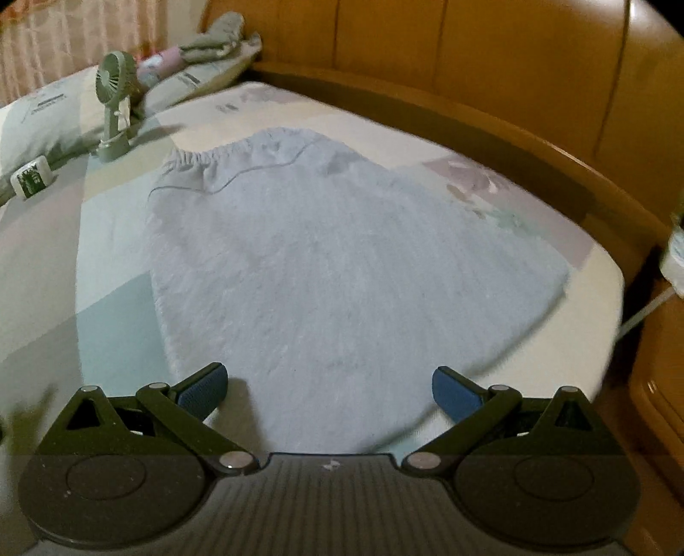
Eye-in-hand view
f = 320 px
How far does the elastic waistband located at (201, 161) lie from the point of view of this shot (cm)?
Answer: ~30.3 cm
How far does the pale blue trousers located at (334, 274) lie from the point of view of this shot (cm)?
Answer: ~20.7 cm
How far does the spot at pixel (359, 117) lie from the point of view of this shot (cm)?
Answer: ~50.6 cm
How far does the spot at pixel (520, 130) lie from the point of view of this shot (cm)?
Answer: ~31.3 cm
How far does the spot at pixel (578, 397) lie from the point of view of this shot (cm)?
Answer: ~7.0 cm
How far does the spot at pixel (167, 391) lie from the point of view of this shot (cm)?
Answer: ~8.7 cm
